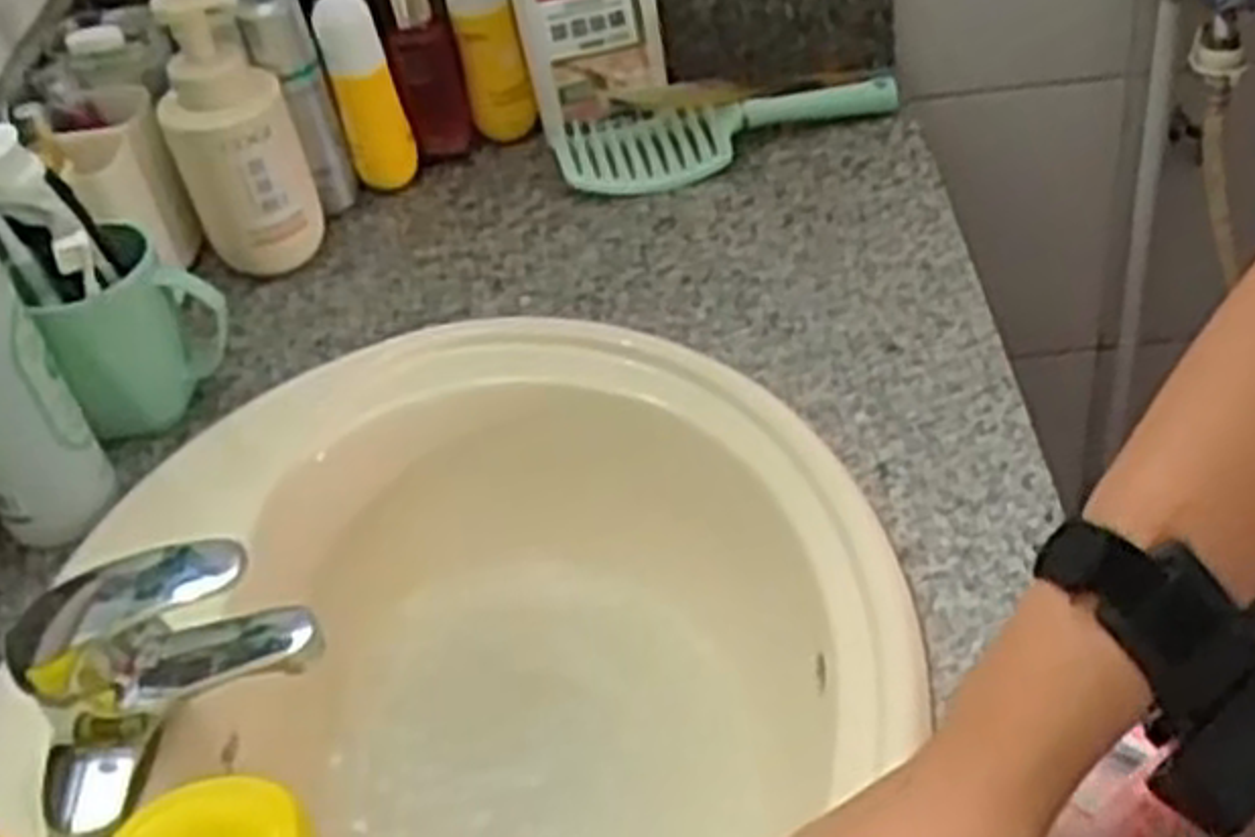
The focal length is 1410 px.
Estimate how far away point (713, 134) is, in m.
1.002
